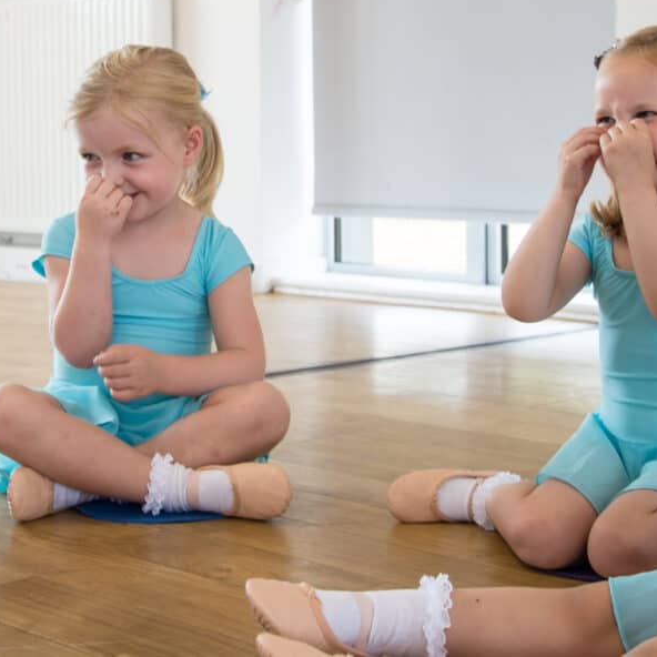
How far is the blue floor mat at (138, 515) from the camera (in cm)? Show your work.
Endpoints: (81, 504), (215, 520)
True span ≈ 16.2 cm
Span in pixels = √((215 − 81)² + (520 − 504)²) = 135 px
Focal length ≈ 1320 px
Distance from the camera = focal length × true span / span in pixels = 1320 × 16.2 / 135 = 158.4 cm
